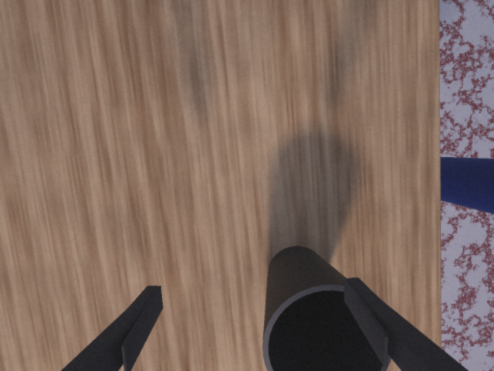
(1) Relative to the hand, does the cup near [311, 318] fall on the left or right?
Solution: right
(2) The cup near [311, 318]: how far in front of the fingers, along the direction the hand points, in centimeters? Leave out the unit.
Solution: 7.3
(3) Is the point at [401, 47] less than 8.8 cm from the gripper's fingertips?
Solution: No
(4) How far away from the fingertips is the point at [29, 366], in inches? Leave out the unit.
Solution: 9.7
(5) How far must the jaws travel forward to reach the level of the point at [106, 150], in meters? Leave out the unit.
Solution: 0.102
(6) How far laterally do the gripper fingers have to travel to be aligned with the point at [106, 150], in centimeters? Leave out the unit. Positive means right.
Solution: -11.5
